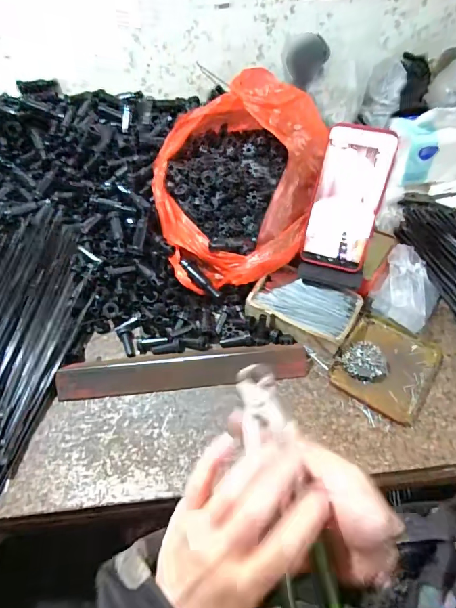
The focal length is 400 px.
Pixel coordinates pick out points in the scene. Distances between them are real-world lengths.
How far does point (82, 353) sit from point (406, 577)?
1.293ft

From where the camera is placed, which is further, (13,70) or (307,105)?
(13,70)

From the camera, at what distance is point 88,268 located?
1.734ft

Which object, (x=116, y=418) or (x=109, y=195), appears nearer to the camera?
(x=116, y=418)

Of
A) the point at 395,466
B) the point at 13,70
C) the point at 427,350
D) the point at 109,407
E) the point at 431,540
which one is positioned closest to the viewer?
the point at 431,540

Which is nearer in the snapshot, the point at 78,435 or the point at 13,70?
the point at 78,435

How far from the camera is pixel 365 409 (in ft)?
1.467

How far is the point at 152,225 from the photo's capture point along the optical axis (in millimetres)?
537

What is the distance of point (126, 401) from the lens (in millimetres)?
456

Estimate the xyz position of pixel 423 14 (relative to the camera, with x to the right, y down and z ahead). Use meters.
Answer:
(0.332, -0.493, 0.675)

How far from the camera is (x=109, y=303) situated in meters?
0.502

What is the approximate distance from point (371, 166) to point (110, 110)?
463 millimetres

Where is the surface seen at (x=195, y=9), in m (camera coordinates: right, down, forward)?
(-0.052, -0.469, 0.632)

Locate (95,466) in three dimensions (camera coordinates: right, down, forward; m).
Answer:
(-0.138, 0.169, 0.412)

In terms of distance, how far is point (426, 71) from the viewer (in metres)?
0.680

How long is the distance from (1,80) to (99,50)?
0.172 meters

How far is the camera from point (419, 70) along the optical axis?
684mm

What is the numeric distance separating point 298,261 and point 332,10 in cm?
46.3

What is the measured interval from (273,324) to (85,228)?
292 mm

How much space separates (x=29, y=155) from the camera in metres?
0.671

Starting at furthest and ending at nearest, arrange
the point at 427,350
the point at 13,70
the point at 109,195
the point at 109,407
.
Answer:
the point at 13,70, the point at 109,195, the point at 427,350, the point at 109,407

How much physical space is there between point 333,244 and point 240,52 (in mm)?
445

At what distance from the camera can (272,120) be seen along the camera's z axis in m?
0.500
